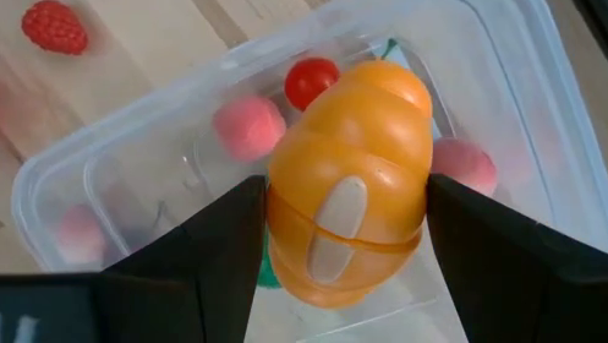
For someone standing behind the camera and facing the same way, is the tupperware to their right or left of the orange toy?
Left

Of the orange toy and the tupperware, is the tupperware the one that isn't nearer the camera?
Yes

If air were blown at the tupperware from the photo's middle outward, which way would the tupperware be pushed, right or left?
Left

